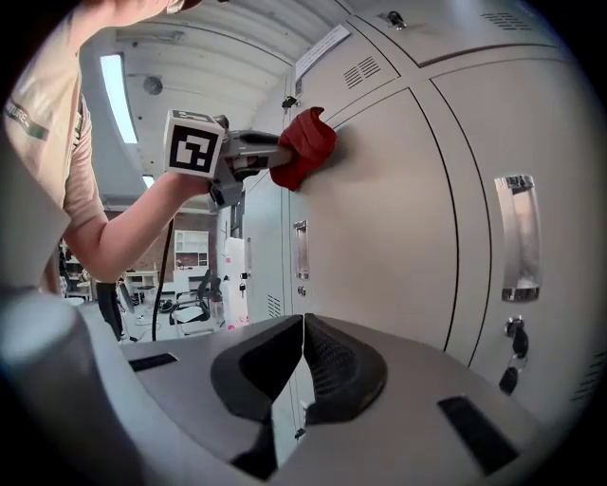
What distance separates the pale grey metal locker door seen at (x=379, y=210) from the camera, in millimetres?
About 152 millimetres.

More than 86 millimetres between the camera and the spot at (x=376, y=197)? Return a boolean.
True

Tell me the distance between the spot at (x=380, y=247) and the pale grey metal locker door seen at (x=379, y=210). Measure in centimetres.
About 4.2 centimetres.

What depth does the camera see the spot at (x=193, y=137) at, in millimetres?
About 111 millimetres.

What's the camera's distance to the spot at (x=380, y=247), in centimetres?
About 15.2 centimetres.

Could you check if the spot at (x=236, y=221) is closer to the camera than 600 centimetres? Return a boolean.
True

